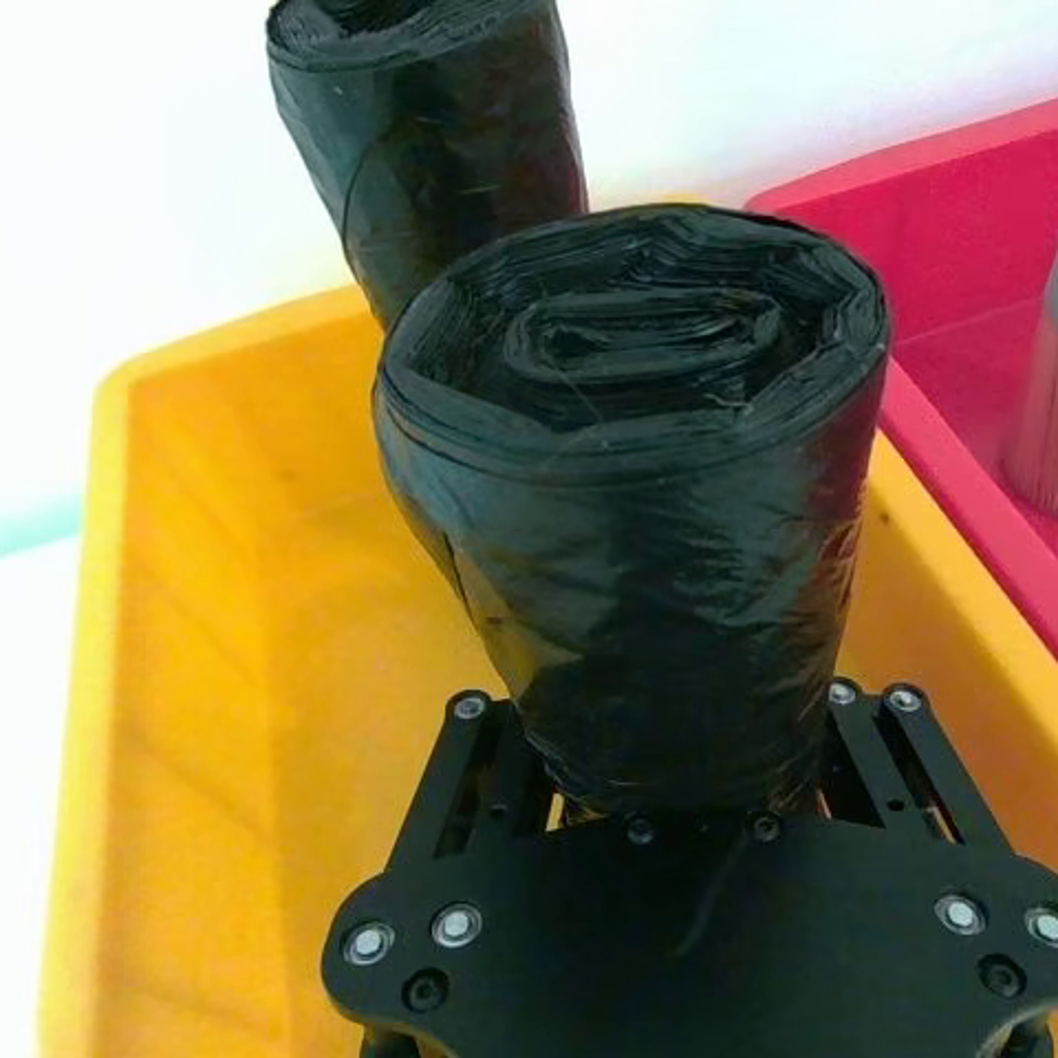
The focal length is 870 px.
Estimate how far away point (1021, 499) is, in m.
0.265
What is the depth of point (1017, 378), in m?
0.296
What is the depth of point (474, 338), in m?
0.097
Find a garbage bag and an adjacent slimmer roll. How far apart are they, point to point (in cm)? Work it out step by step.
Garbage bag: at (633, 505), depth ~ 7.9 cm
Adjacent slimmer roll: at (424, 133), depth ~ 13.2 cm
Gap in the image plane ~ 6.7 cm
Depth gap = 13.2 - 7.9 = 5.3 cm
Total distance = sqrt(gap in the image plane**2 + depth gap**2) = sqrt(6.7**2 + 5.3**2) = 8.5 cm
